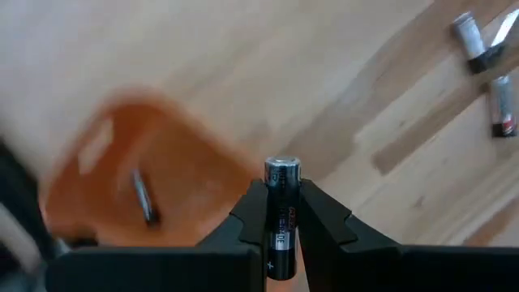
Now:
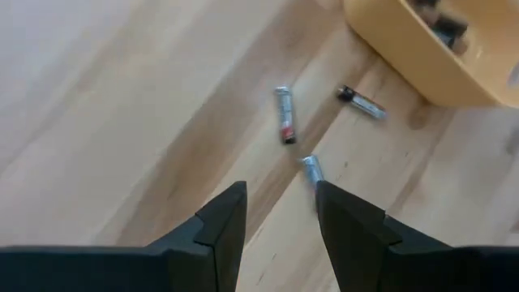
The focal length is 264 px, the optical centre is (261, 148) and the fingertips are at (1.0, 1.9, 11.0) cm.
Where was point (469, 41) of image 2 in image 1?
out of view
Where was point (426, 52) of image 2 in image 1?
out of view
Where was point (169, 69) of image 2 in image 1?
out of view
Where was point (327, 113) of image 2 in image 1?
out of view
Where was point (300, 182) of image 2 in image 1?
[483, 103]
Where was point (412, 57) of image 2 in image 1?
out of view
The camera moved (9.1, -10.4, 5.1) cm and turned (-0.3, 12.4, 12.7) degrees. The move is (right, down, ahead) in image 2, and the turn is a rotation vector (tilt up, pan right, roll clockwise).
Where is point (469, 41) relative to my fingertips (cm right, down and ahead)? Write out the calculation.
Match in image 1: out of view, so can't triangulate
Depth: about 23.7 cm
Right of the camera: about 19.0 cm
Down from the camera: about -9.7 cm
Offset = (right, down, depth) - fingertips = (19.0, -9.7, 23.7) - (1.0, 1.9, 11.0) = (18.0, -11.6, 12.7) cm
Between the fingers? no
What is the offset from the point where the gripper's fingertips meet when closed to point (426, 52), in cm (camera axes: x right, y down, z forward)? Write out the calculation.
Match in image 1: out of view, so can't triangulate
Depth: about 18.2 cm
Right of the camera: about 11.6 cm
Down from the camera: about -6.7 cm
Offset = (right, down, depth) - fingertips = (11.6, -6.7, 18.2) - (1.0, 1.9, 11.0) = (10.6, -8.6, 7.2) cm
Between the fingers? no
